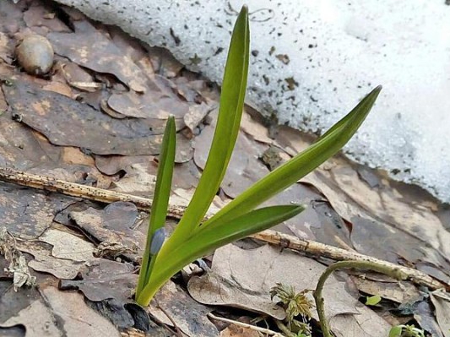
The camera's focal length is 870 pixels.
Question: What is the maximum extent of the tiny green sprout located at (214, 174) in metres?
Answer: 0.108

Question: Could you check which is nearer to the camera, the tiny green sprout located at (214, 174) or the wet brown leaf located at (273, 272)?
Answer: tiny green sprout

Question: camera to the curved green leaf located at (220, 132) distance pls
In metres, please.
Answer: 0.296

